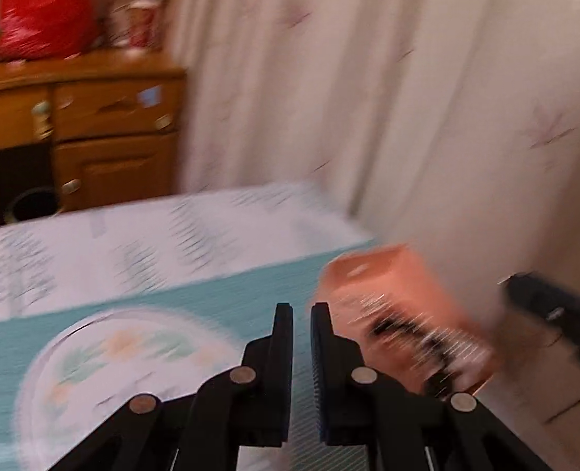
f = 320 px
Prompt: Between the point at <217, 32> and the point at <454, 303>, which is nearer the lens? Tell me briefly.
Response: The point at <454, 303>, by the look of it.

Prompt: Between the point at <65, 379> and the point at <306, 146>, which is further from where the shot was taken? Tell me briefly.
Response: The point at <306, 146> is the farther one.

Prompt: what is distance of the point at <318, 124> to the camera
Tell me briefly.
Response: That's 51.0 cm.

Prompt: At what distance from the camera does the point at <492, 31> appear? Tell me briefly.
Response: I'd say 21.9 cm.

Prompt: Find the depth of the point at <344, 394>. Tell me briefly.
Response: About 7.3 cm from the camera.

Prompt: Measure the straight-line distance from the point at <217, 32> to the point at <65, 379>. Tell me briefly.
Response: Best guess: 69.2 cm.

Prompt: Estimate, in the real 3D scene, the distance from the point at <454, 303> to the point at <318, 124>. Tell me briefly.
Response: Roughly 35.4 cm.

